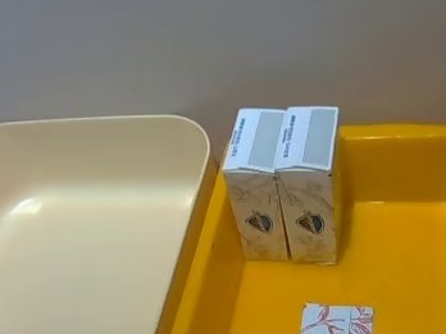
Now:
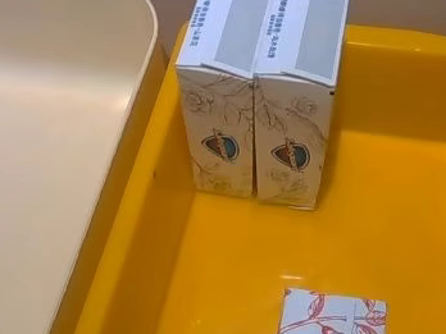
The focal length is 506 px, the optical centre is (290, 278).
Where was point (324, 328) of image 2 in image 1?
[330, 326]
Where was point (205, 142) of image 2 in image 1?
[248, 221]
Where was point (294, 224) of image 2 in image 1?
[321, 276]
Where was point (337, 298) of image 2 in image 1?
[338, 307]
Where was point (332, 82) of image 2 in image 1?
[328, 168]
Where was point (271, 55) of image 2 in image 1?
[285, 156]
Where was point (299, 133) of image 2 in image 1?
[312, 206]
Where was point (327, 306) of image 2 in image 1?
[331, 313]
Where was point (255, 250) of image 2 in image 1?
[293, 298]
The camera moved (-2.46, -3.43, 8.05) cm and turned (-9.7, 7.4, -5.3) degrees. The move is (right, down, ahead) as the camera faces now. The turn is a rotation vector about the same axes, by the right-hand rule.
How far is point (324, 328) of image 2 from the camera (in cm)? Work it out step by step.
Same point in image 1: (330, 326)
Lens distortion: small
With the camera's turn undone = (330, 326) rotated by (9.7, -7.4, 5.3) degrees = (264, 241)
Shift in y = 241 - 328 = -87 px
Pixels from centre = 241 - 278 = -37 px
Depth = (focal length * move down - pixels from centre * move ahead) / shift = (506 * (-3.43) - (-37) * 8.05) / (-87) = (-1735.58 - (-297.85)) / (-87) = -1437.73 / (-87) = 16.5 cm
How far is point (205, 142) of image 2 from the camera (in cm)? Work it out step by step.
Same point in image 1: (248, 221)
Lens distortion: small
With the camera's turn undone = (248, 221) rotated by (9.7, -7.4, 5.3) degrees = (188, 123)
Shift in y = 123 - 142 = -19 px
Pixels from centre = 123 - 278 = -155 px
Depth = (focal length * move down - pixels from centre * move ahead) / shift = (506 * (-3.43) - (-155) * 8.05) / (-19) = (-1735.58 - (-1247.75)) / (-19) = -487.83 / (-19) = 25.7 cm
